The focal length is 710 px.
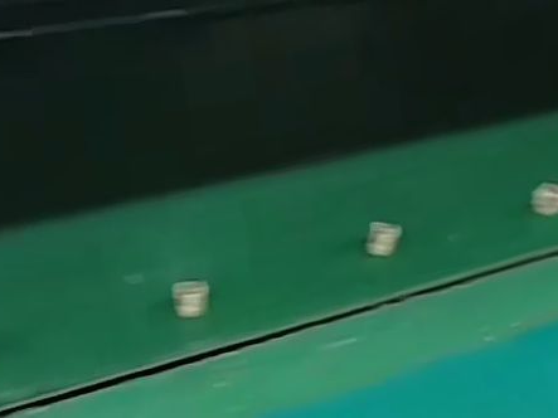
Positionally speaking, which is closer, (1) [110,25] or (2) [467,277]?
(2) [467,277]

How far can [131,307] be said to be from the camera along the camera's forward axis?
46.1cm

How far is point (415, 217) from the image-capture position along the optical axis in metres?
0.606

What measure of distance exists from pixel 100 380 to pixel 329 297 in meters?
0.227

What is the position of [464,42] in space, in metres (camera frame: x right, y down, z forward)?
(0.345, -0.311, 1.332)

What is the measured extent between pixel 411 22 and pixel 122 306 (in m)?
1.038

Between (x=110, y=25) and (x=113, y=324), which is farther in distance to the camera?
(x=110, y=25)

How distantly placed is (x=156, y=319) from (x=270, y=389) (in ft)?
0.286

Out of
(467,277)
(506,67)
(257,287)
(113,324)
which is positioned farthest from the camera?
(506,67)

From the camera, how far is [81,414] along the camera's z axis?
0.415 m

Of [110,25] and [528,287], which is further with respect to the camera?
[110,25]

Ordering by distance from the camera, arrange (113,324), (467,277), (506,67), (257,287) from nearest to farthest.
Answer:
(113,324) < (467,277) < (257,287) < (506,67)

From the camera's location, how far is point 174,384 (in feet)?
1.447

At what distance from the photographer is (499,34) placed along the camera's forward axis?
128.2cm

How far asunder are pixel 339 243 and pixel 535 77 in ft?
2.663

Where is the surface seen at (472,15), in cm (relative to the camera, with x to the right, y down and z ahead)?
(35.3, -35.2, 130.3)

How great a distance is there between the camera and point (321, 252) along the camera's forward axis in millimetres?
606

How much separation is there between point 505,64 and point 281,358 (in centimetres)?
98.7

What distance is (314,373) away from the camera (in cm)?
47.4

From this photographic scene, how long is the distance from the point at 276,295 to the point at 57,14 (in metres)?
0.937

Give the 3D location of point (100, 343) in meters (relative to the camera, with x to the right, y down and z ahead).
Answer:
(-0.111, 0.083, 0.443)

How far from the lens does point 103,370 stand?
43.1cm

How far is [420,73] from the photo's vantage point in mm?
1354
